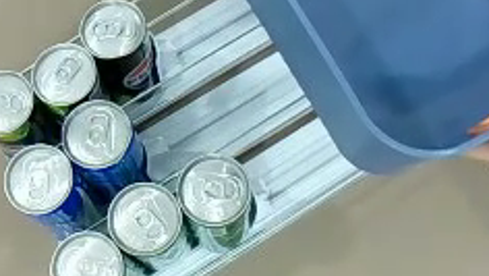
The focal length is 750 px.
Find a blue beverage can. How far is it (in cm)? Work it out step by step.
Location: (102, 146)
Endpoints: (75, 165), (133, 132)
Apparent span = √((133 − 75)² + (165 − 132)²) = 67 px
True span ≈ 4.8 cm
Distance = focal length × true span ÷ apparent span = 750 × 4.8 ÷ 67 = 53.7 cm
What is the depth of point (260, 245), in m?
0.65
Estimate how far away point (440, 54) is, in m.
0.44
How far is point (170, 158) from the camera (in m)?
0.67
